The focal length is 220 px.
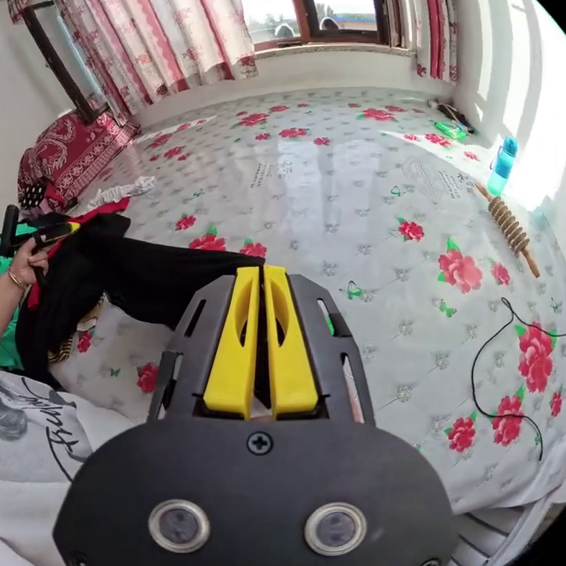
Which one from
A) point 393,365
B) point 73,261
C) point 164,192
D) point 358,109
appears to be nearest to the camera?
point 393,365

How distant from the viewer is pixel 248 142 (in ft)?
3.969

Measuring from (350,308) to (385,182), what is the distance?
0.624 metres

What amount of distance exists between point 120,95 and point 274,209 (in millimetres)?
2336

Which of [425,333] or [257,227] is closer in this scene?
[425,333]

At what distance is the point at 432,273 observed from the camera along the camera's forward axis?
0.641 m

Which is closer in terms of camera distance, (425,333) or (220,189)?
(425,333)

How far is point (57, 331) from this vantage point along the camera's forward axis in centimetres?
59.9

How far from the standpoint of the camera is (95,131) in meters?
1.383

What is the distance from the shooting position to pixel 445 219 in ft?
2.426

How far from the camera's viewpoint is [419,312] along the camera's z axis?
1.931 feet

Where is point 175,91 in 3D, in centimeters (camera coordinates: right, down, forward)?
(-97.0, -186.3, 144.3)

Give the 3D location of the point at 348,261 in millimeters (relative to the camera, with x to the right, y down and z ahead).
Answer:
(215, -67, 700)

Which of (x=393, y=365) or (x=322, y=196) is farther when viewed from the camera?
(x=322, y=196)

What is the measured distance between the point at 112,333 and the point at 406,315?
1017mm

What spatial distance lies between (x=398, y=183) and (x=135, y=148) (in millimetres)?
2350

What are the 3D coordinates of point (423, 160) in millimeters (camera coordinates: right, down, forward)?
(773, -628, 935)

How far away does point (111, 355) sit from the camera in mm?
618

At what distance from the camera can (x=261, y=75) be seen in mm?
1396

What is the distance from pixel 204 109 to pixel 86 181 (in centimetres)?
141.5

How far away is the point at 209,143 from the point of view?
51.04 inches

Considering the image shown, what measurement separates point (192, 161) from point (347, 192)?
1.007 meters

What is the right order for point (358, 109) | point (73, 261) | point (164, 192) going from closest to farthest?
point (73, 261) → point (164, 192) → point (358, 109)
